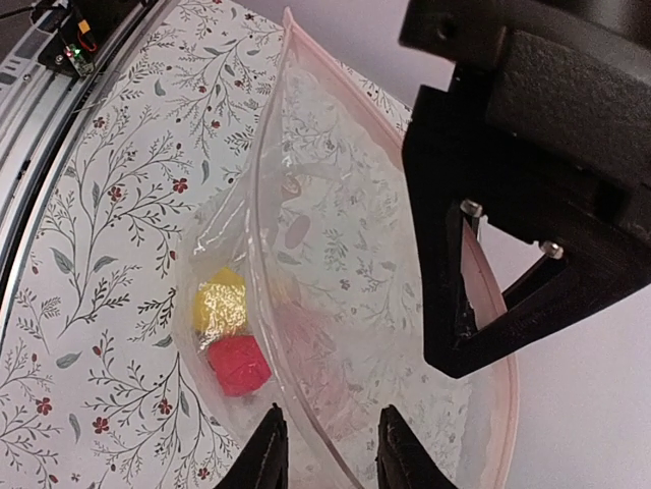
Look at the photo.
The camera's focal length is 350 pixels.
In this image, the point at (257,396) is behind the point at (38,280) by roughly 10.4 centimetres.
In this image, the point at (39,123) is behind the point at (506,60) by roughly 24.1 centimetres.
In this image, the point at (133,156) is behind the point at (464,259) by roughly 24.0 centimetres.
